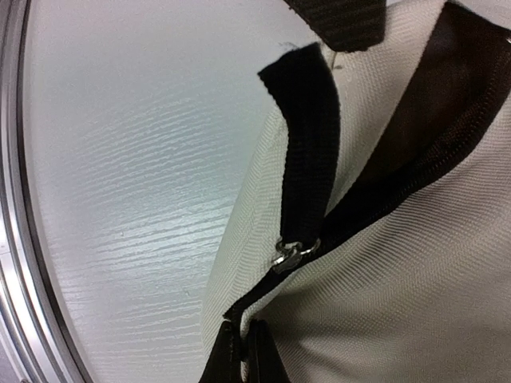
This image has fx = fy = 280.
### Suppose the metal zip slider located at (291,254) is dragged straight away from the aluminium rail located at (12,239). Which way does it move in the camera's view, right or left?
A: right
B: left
A

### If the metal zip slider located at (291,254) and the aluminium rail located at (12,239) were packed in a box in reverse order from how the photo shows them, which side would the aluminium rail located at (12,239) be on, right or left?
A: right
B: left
A

